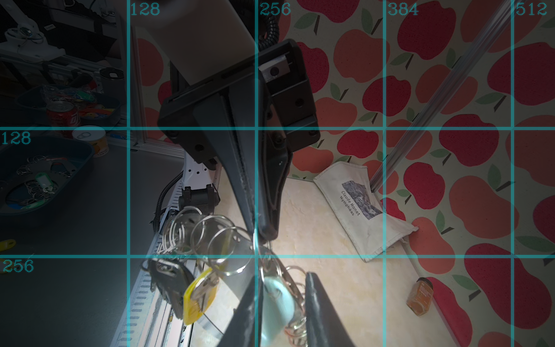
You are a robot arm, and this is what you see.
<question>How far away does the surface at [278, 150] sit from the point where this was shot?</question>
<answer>0.143 m</answer>
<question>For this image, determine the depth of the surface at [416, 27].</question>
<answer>0.607 m</answer>
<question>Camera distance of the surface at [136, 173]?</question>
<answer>0.665 m</answer>
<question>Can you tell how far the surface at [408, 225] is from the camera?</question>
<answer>0.779 m</answer>
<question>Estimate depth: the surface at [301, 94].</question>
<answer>0.140 m</answer>
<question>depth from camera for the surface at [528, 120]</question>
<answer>0.526 m</answer>
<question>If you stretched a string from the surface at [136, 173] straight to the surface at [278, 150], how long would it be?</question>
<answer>0.686 m</answer>
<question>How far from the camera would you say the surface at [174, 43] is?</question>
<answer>0.109 m</answer>
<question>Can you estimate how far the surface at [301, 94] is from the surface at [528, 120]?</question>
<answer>0.761 m</answer>
